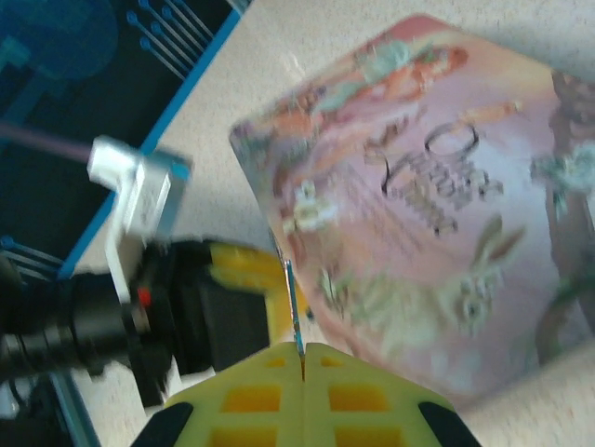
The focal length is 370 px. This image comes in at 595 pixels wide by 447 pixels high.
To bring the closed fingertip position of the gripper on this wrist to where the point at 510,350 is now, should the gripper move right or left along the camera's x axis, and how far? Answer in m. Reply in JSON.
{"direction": "right", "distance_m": 0.085}

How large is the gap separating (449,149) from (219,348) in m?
0.167

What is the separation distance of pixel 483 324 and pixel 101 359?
19.6 cm

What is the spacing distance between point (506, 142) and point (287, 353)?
0.168 metres

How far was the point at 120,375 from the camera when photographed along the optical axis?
42.1 centimetres

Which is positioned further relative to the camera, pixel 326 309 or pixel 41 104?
pixel 41 104

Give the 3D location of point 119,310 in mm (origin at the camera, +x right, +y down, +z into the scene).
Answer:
(-97, 45, 195)

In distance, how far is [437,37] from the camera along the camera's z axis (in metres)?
0.250

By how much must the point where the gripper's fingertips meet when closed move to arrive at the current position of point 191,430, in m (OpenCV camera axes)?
(-0.018, -0.003, -0.037)

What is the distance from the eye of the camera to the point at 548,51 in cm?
29.6

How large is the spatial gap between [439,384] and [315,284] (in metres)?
0.078

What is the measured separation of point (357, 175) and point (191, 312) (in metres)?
0.124

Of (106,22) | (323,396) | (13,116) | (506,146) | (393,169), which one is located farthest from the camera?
(106,22)

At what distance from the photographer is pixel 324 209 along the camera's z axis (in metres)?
0.220

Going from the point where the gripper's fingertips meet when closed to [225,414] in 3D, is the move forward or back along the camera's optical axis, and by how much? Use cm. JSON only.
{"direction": "back", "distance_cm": 3.2}

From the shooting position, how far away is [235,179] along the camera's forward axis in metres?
0.467

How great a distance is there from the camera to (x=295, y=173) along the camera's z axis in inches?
9.69

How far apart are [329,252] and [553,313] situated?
107 mm

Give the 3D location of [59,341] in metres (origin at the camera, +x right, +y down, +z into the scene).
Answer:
(-0.126, 0.060, 0.189)

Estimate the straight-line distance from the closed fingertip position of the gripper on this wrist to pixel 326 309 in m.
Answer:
0.102

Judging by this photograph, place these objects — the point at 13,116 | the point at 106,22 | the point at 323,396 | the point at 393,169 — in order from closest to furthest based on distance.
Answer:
the point at 323,396, the point at 393,169, the point at 13,116, the point at 106,22

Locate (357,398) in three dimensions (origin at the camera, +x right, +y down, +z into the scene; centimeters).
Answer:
(1.2, 3.4, 7.3)

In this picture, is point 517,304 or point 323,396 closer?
point 323,396

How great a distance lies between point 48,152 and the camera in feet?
2.040

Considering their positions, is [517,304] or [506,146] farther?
[506,146]

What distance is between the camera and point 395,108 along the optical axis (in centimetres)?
23.7

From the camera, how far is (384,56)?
0.270 m
